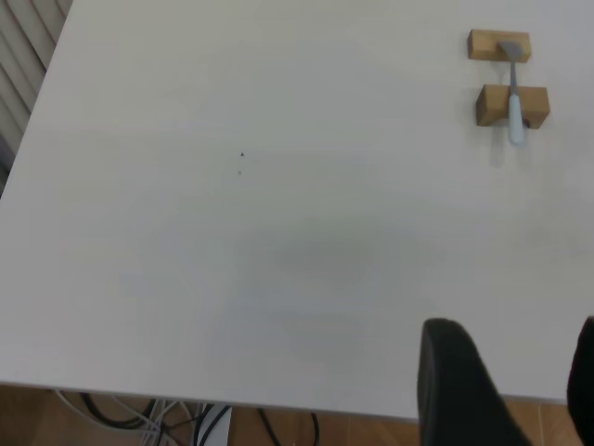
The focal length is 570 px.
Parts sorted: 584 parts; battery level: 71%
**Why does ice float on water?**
Ice floats because it is less dense than liquid water.

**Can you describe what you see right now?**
I see a mostly empty white table with a small grey utensil resting on two wooden blocks near the far right corner, my black gripper fingers at the lower right, and some cables below the table's near edge.

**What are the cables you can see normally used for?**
Carrying power or data.

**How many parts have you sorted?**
584 parts.

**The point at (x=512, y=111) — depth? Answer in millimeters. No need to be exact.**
540

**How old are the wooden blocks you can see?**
I can't tell their age from a photo.

